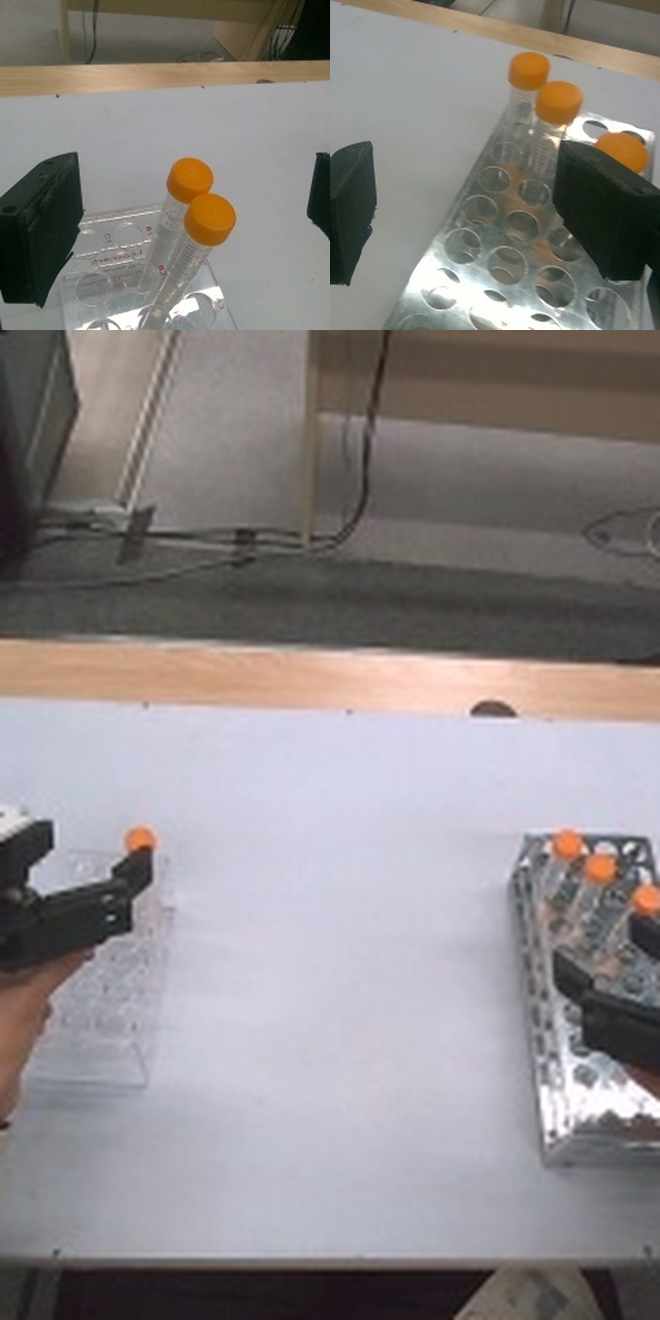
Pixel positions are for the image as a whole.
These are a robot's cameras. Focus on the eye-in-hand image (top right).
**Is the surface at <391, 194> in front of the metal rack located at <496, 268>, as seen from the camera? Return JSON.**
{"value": false}

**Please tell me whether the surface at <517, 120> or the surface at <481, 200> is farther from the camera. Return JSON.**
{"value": "surface at <517, 120>"}

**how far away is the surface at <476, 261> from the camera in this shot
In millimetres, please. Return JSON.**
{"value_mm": 146}

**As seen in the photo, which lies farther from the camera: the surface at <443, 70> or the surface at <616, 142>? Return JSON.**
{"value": "surface at <443, 70>"}

